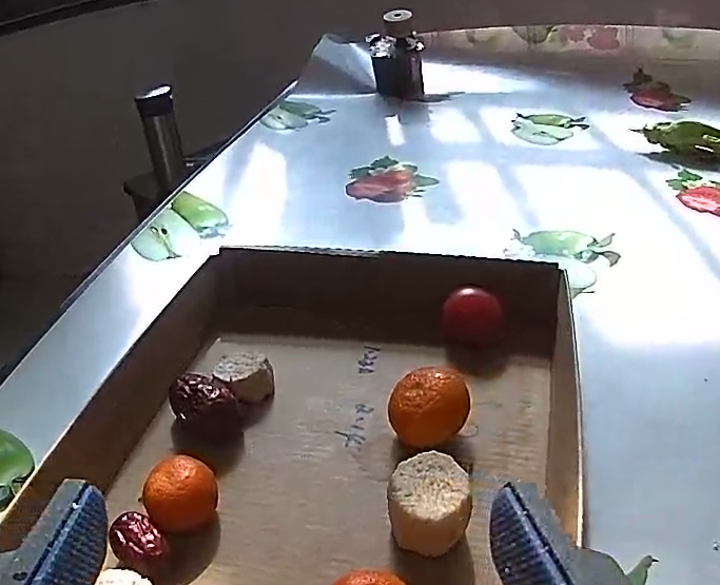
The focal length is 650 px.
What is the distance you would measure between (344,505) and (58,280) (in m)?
1.933

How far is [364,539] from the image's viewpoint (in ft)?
0.791

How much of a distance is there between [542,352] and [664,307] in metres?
0.090

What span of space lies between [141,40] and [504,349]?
56.08 inches

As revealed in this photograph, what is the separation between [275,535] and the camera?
0.807ft

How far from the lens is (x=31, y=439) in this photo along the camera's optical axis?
11.44 inches

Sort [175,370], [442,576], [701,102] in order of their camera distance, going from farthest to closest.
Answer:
[701,102], [175,370], [442,576]

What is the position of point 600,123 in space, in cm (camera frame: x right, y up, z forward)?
(24.2, 16.8, 60.2)

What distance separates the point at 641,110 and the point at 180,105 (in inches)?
46.98

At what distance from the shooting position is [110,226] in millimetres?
1775

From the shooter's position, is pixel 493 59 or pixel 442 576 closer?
pixel 442 576

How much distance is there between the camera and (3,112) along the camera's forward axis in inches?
63.76

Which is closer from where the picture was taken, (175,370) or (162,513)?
(162,513)

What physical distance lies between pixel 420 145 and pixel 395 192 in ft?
0.323

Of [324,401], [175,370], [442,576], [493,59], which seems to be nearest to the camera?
[442,576]

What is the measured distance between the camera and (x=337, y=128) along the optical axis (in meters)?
0.641

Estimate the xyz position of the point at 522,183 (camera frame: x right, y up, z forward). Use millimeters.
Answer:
(129, 86, 499)

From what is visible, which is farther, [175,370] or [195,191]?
[195,191]

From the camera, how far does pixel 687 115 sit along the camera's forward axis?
616 mm

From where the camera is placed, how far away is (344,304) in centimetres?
36.7

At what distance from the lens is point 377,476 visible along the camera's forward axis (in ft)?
0.880

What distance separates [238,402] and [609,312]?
212mm

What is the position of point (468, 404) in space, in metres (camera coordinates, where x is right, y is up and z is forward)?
(0.047, -0.048, 0.274)
